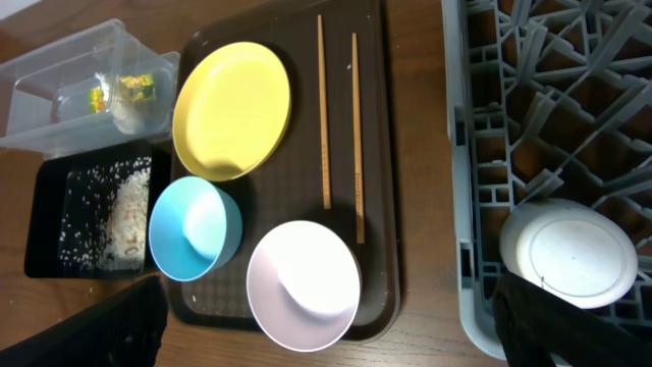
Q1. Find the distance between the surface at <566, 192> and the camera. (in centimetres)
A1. 26.9 centimetres

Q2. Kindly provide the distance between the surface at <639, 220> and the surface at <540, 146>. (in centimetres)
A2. 8.7 centimetres

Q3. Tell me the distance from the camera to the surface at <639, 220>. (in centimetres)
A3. 25.1 centimetres

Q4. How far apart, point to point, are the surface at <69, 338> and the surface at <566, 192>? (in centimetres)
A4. 32.4 centimetres

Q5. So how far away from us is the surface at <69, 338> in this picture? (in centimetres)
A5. 6.2 centimetres

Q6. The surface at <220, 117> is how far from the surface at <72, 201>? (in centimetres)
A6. 32.5 centimetres

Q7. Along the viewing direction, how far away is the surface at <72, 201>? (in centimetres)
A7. 55.0 centimetres

